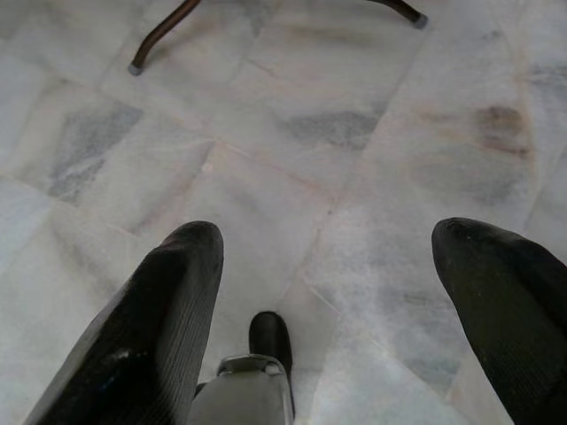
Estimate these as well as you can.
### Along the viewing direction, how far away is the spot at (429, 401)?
60.4cm

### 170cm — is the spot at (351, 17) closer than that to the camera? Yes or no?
Yes

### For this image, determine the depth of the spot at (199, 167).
73.7cm

